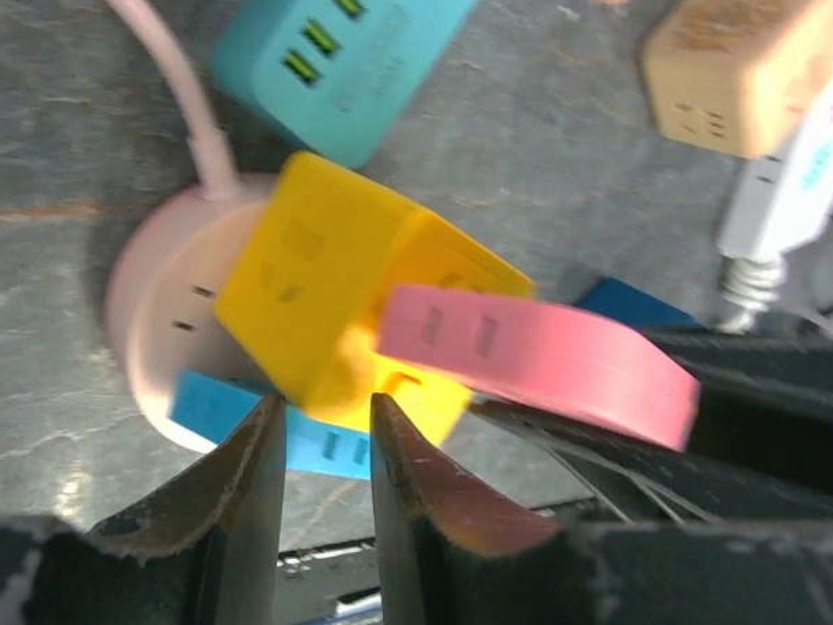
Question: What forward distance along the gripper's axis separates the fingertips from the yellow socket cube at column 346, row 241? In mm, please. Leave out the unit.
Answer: 31

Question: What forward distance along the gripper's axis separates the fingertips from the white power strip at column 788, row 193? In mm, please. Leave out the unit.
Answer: 213

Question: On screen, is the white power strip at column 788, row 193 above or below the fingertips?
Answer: above

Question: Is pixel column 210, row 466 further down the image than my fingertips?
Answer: yes

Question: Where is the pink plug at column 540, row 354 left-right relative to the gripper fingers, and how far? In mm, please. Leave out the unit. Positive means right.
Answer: +38

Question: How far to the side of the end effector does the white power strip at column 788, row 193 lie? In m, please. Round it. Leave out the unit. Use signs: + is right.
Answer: +0.28

